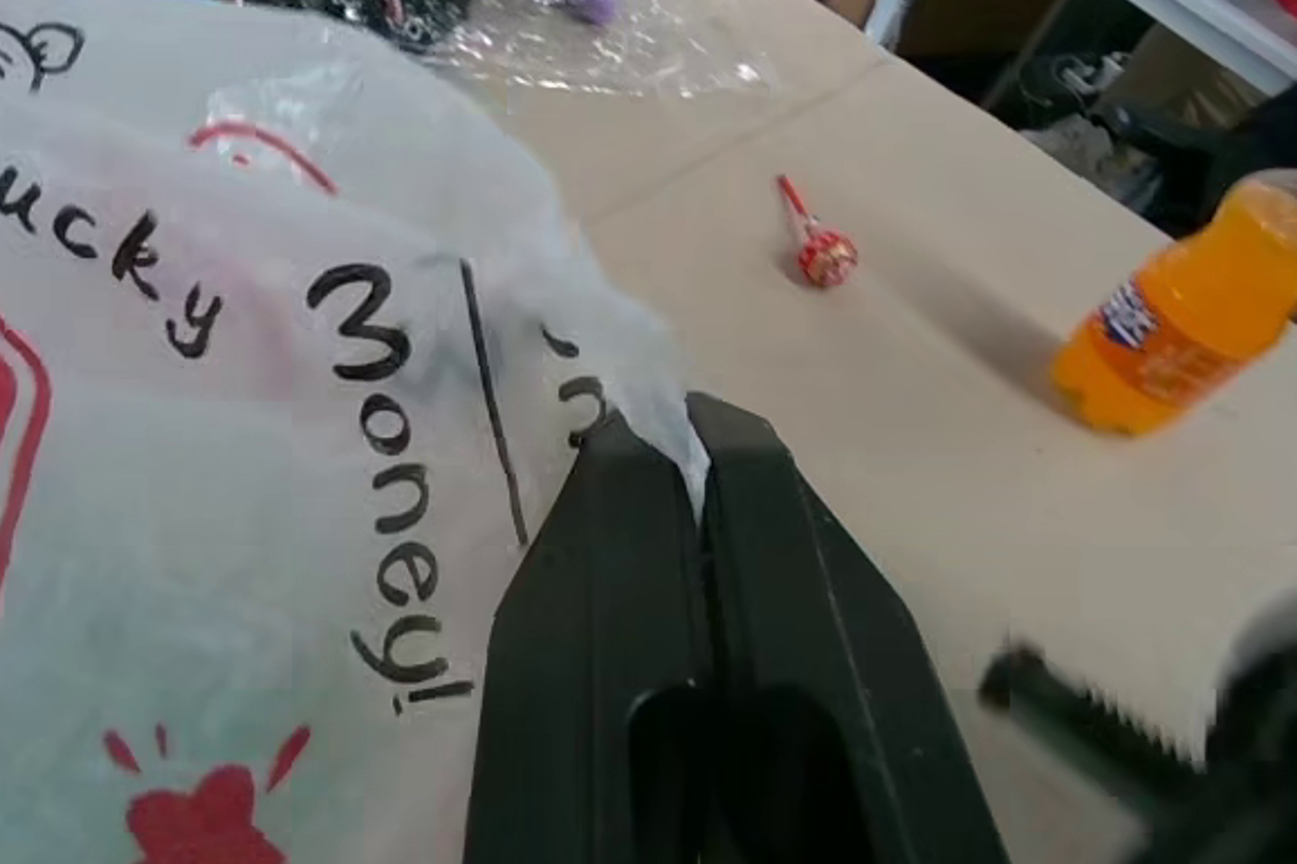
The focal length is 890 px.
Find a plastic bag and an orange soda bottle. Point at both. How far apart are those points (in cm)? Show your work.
Plastic bag: at (288, 387), depth: about 10.7 cm
Orange soda bottle: at (1210, 304), depth: about 34.3 cm
Offset in the image plane: about 28.4 cm
Depth offset = 34.3 - 10.7 = 23.6 cm
Total distance = sqrt(offset in the image plane^2 + depth offset^2) = sqrt(28.4^2 + 23.6^2) = 36.9 cm
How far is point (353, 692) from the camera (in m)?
0.104
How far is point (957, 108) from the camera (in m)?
0.578
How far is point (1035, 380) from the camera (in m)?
0.403
